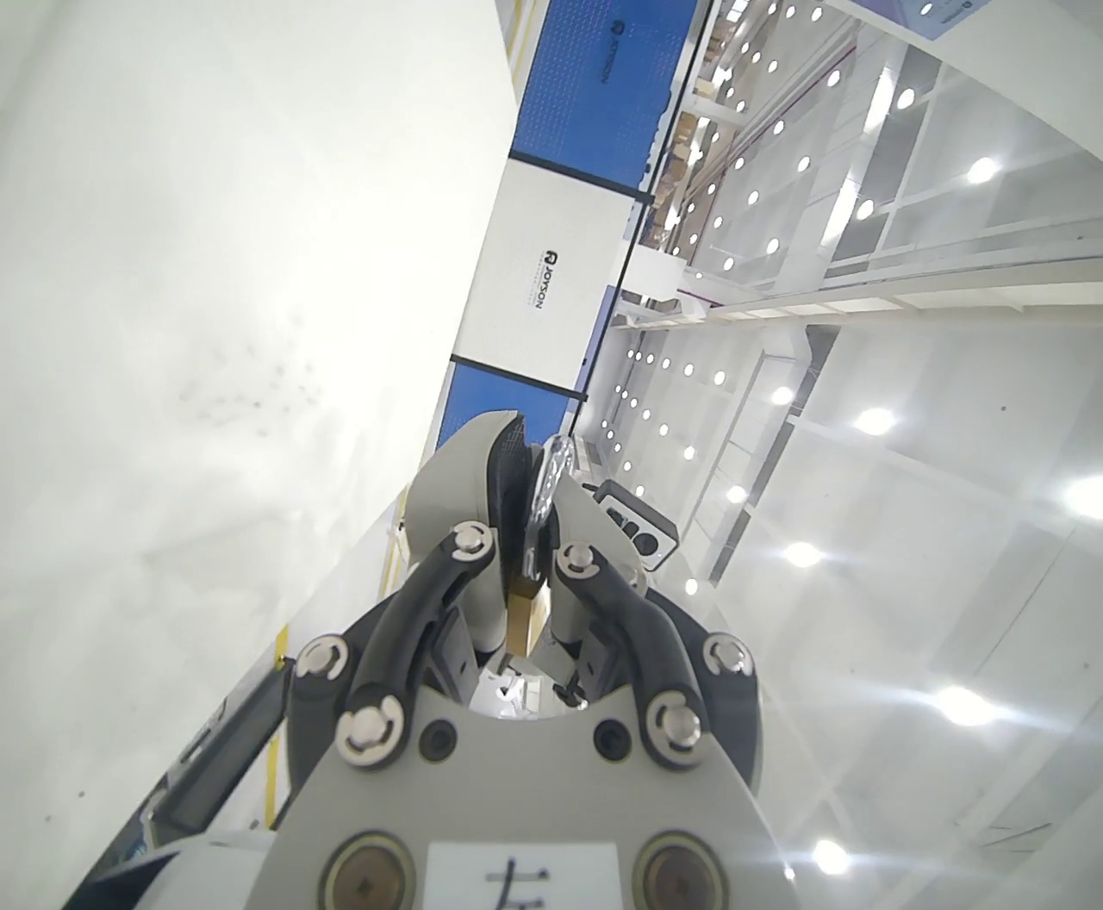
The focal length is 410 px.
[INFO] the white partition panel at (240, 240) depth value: 17.3 cm
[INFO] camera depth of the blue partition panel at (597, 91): 230.8 cm
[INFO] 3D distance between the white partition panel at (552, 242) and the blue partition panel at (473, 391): 111.4 cm
